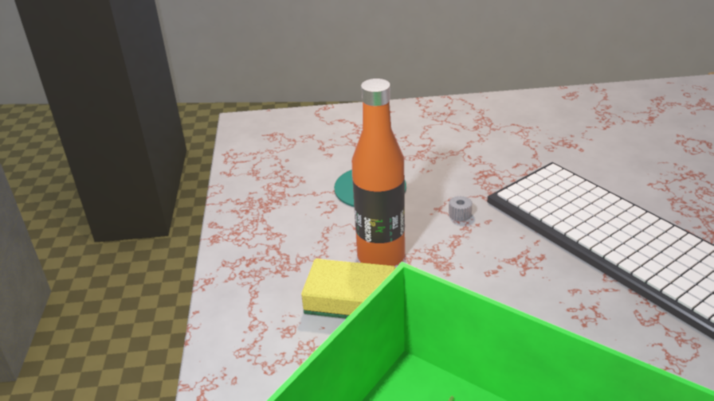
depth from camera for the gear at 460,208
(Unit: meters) 0.920
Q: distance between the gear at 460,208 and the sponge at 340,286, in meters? 0.216
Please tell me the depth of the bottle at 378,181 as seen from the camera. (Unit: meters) 0.787
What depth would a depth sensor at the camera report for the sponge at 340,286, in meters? 0.792
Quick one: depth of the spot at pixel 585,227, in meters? 0.883
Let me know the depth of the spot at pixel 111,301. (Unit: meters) 2.175
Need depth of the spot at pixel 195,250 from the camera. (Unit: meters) 2.359
